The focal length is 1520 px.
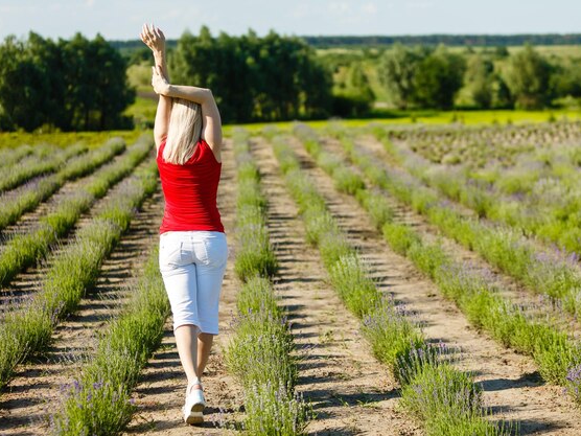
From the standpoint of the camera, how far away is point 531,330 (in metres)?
12.1

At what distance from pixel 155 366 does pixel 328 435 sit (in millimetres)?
2875

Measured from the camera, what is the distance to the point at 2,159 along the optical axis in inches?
1563

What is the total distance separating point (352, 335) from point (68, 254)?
480 centimetres

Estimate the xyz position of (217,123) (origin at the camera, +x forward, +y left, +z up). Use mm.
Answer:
(8629, 412, 534)

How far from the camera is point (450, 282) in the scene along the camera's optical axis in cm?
1556

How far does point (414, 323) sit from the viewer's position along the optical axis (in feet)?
43.7

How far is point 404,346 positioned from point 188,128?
3.16 metres

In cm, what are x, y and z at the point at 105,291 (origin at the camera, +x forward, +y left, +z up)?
(1661, 202, -80)

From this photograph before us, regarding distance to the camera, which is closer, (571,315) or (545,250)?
(571,315)

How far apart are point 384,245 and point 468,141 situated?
38.1 metres

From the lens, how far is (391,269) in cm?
1910

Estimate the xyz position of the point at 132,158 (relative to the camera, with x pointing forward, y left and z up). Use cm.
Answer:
(4385, 456, 172)

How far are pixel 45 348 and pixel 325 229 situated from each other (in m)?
10.0

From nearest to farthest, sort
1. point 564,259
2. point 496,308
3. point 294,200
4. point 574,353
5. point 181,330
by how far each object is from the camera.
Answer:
point 181,330 → point 574,353 → point 496,308 → point 564,259 → point 294,200

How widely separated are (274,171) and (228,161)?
6.65 metres

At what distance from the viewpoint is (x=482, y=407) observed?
9.83 m

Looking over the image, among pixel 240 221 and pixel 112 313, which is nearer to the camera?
pixel 112 313

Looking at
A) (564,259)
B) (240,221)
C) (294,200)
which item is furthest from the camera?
(294,200)

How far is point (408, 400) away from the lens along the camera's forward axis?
9463 millimetres

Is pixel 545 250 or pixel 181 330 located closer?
pixel 181 330

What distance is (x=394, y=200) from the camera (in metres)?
31.2

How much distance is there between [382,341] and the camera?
11518 millimetres
